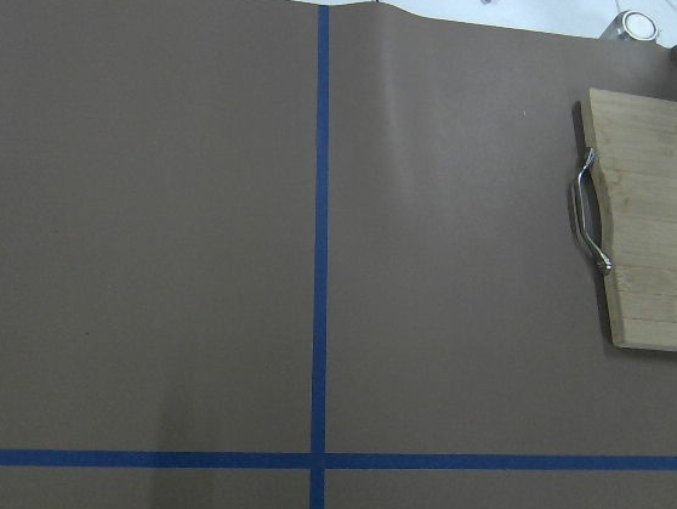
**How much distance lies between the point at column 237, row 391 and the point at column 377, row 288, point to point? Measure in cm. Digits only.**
13.1

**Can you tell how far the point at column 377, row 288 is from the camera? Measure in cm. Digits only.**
44.0

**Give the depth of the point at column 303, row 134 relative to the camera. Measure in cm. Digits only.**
47.3

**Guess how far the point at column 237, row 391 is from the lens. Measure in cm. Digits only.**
39.6

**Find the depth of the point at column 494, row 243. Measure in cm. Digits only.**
47.0

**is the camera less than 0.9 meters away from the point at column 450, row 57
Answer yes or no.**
Yes

